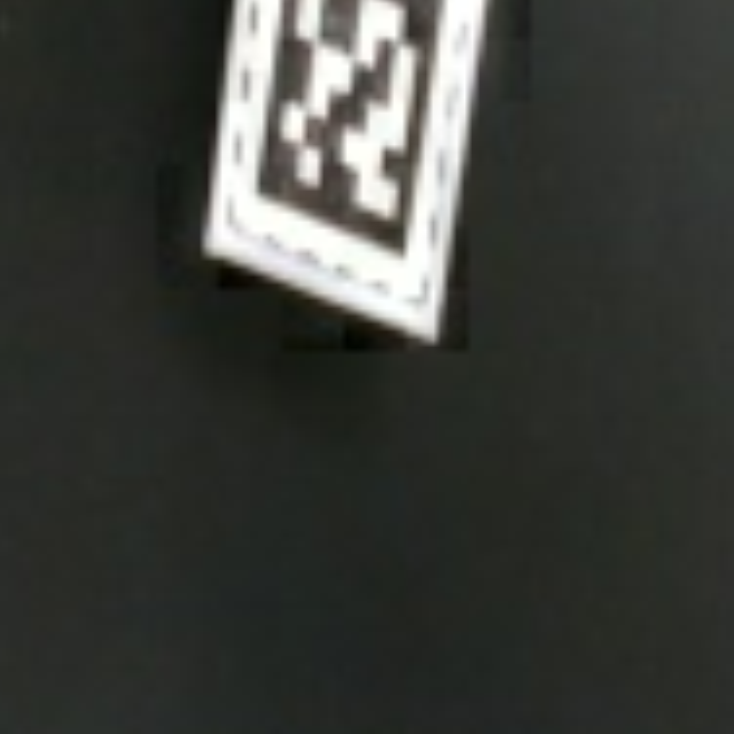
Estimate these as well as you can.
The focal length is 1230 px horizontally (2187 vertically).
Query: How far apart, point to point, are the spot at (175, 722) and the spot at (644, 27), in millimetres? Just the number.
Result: 95
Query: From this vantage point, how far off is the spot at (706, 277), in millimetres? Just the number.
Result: 190
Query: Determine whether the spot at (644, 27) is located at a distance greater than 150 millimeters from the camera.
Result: Yep.
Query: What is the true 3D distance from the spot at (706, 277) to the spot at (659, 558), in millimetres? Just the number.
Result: 27
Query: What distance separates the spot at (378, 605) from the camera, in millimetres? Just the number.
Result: 197
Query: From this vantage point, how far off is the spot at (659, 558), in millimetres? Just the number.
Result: 197
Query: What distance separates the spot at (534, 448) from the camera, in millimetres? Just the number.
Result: 194
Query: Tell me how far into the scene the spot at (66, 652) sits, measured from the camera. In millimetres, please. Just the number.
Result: 196
